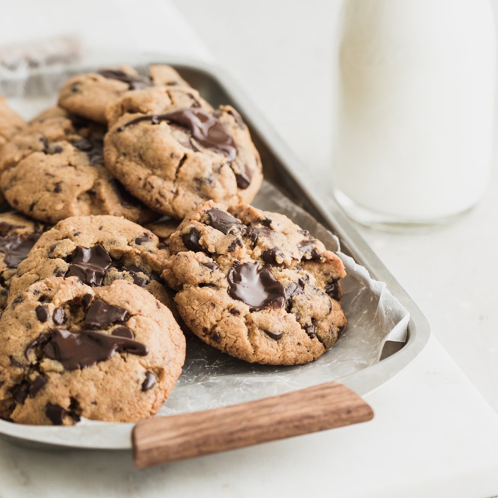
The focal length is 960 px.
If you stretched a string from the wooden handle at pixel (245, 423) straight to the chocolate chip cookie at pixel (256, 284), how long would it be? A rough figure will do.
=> 3 in
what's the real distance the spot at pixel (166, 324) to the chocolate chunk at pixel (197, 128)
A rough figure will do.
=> 5 in
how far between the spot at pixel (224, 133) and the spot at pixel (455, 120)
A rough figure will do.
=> 5 in
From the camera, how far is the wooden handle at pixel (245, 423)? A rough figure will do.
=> 14 in
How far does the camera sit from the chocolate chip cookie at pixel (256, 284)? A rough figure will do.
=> 16 in
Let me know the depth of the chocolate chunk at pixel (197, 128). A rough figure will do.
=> 19 in
